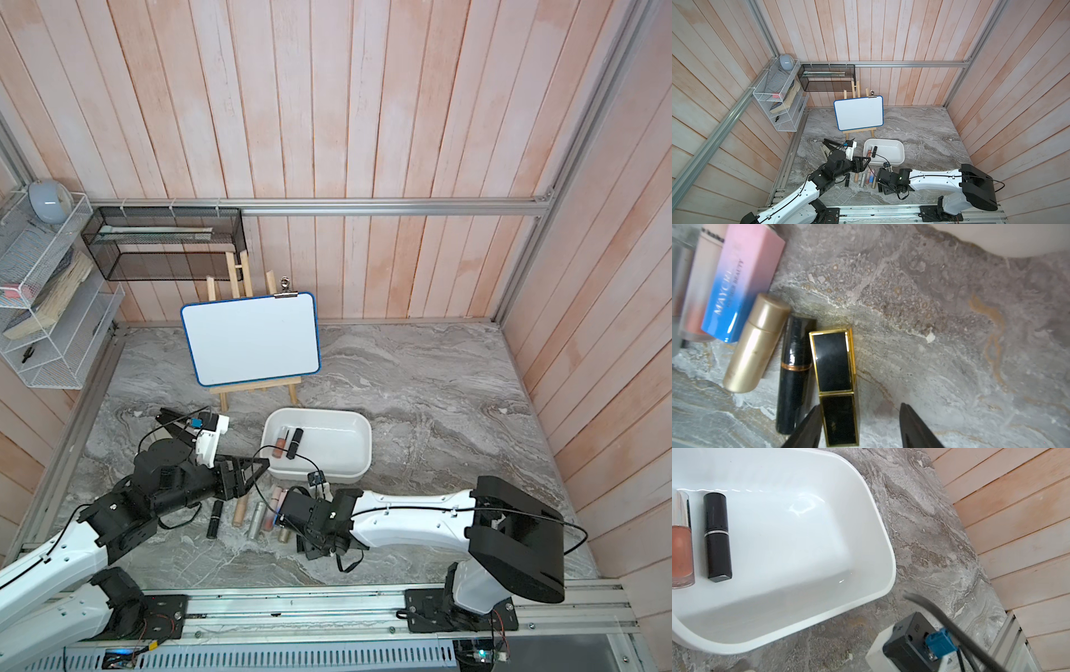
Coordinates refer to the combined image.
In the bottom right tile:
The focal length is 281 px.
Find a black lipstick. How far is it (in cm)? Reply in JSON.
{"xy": [716, 538], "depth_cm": 24.0}
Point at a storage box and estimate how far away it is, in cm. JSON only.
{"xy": [793, 542], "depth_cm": 31.8}
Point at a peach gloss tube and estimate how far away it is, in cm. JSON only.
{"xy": [676, 542], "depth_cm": 21.6}
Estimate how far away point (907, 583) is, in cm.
42.9
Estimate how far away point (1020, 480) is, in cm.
61.3
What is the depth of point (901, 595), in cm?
40.6
